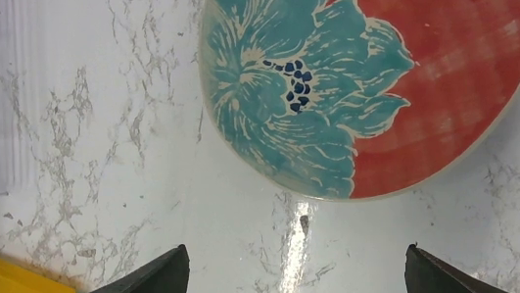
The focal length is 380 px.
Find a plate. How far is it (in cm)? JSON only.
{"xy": [352, 81], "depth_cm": 25.0}
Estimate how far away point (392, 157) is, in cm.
23.2
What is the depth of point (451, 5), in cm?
22.4
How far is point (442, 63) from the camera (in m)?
0.23
